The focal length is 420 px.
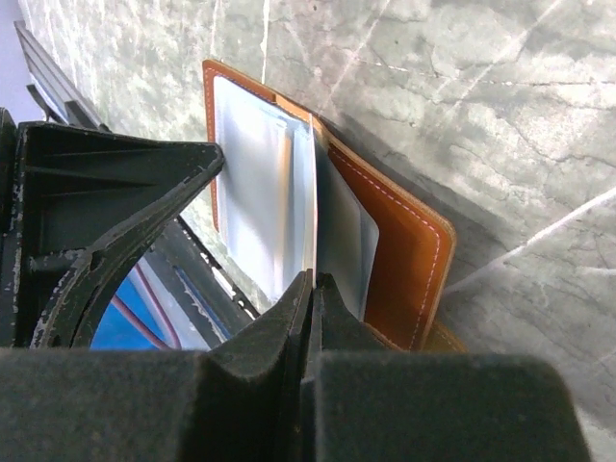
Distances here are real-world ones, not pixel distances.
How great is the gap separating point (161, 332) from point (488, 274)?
1.752ft

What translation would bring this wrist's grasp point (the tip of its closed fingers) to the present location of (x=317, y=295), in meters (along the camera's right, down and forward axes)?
(0.000, 0.000, -0.032)

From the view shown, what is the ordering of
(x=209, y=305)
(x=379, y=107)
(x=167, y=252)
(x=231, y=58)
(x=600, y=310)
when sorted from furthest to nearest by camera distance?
1. (x=167, y=252)
2. (x=209, y=305)
3. (x=231, y=58)
4. (x=379, y=107)
5. (x=600, y=310)

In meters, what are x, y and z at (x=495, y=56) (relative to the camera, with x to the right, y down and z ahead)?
(0.045, -0.042, 0.098)

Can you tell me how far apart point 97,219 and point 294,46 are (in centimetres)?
10.5

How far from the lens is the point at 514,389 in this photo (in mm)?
30

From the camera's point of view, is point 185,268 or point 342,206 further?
point 185,268

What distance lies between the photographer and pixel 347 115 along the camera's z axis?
0.145 m

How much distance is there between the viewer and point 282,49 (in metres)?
0.161

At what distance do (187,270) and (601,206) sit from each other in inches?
13.04

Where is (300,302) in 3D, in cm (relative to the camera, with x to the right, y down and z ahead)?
(-0.2, 1.9, 11.1)

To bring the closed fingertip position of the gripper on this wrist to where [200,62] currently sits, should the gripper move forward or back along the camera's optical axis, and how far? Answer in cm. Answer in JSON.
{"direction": "forward", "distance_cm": 6.7}

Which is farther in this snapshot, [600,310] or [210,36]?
[210,36]

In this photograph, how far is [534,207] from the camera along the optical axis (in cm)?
10.4

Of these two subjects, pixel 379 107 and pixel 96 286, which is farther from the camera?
pixel 96 286

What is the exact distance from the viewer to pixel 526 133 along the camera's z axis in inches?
3.89

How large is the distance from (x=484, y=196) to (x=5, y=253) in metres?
0.154

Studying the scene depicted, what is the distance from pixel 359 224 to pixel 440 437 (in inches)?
4.30

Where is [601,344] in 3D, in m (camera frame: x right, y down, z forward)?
(0.076, 0.029, 0.103)

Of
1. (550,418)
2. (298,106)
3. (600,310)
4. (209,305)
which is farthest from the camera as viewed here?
(209,305)

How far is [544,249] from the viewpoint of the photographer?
4.17 inches

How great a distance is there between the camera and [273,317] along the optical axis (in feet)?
0.330

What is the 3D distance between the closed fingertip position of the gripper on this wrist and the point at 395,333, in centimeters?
3.5

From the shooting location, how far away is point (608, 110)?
0.274 ft

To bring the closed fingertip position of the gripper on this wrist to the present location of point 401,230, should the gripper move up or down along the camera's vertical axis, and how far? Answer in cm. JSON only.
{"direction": "up", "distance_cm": 1.8}

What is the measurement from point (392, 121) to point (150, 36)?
0.620 feet

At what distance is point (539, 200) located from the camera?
102 mm
